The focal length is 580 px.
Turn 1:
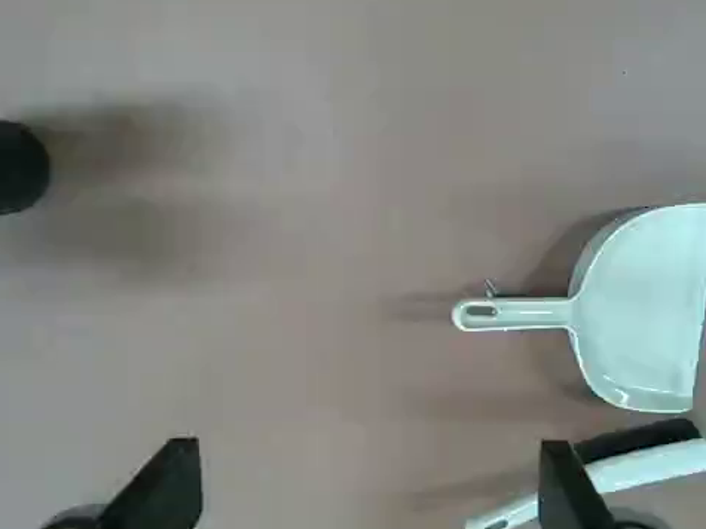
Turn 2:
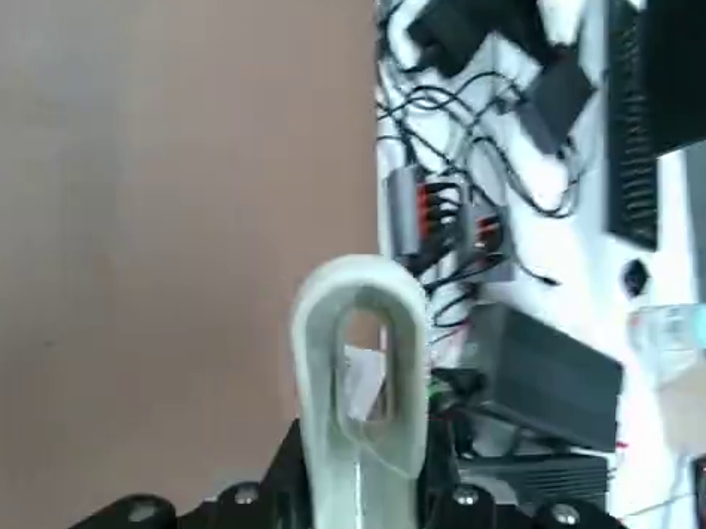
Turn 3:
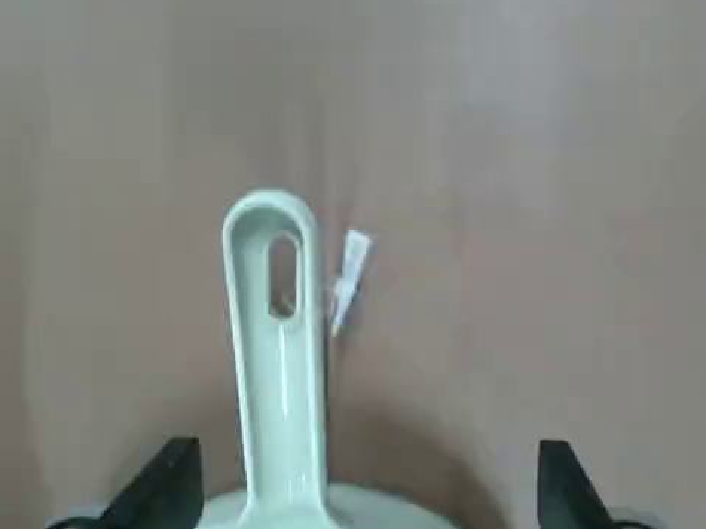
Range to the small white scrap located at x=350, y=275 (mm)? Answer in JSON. {"value_mm": 284}
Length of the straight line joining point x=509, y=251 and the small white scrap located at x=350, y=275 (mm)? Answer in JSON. {"value_mm": 78}
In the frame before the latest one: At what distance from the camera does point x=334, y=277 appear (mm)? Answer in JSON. {"value_mm": 117}
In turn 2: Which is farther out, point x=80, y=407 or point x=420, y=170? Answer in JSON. {"value": "point x=420, y=170"}
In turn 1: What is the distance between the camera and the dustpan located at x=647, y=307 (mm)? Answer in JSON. {"value_mm": 597}
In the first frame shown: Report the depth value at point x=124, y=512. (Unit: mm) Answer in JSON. {"value_mm": 116}
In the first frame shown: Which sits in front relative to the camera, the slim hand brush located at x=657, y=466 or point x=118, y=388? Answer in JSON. {"value": "slim hand brush located at x=657, y=466"}
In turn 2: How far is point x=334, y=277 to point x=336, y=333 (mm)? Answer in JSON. {"value_mm": 21}
